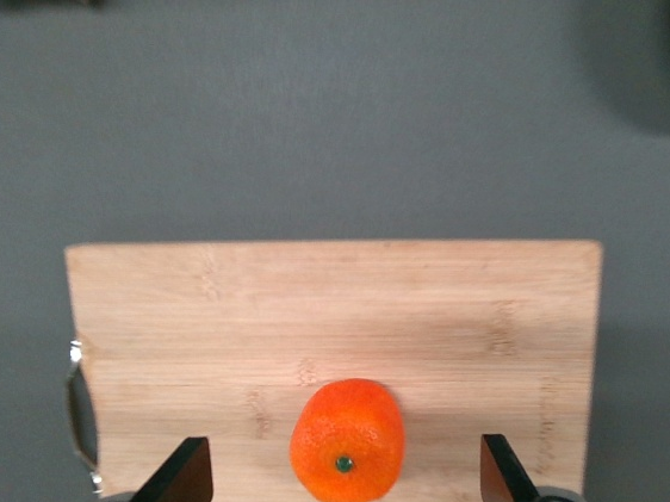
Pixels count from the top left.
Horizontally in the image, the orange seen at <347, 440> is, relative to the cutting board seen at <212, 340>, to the right.
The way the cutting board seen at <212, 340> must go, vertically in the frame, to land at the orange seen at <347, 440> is down.
